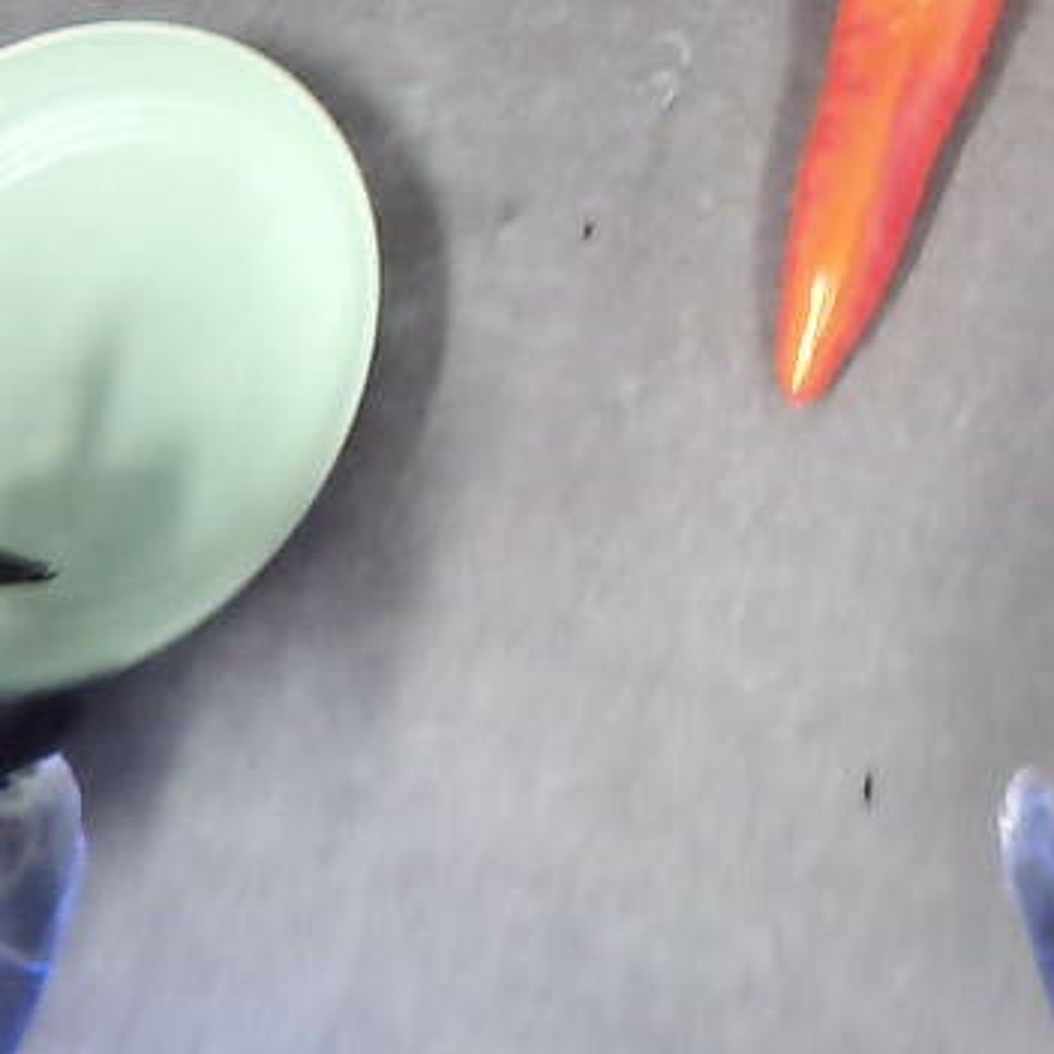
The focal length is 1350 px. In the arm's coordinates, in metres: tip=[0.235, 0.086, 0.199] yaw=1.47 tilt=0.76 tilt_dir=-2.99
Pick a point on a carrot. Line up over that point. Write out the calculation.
Carrot: pixel (890, 88)
Going straight down, the gripper lands at: (736, 949)
Offset right in the picture ~ 0.048 m
Offset up in the picture ~ 0.197 m
Picture right, in the arm's axes = (cos(yaw), sin(yaw)) = (cos(1.47), sin(1.47)) = (0.101, 0.995)
Picture up, in the arm's axes = (-sin(yaw), cos(yaw)) = (-0.995, 0.101)
Move = offset right * picture right + offset up * picture up = 0.048 * (0.101, 0.995) + 0.197 * (-0.995, 0.101) = (-0.191, 0.068) m
Target = tip + move = (0.235, 0.086) + (-0.191, 0.068) = (0.044, 0.154) m
Distance to move = sqrt((-0.191)**2 + 0.068**2) = 0.203 m
Lined up already (within 0.02 m)? 0.203 >= 0.02, so no
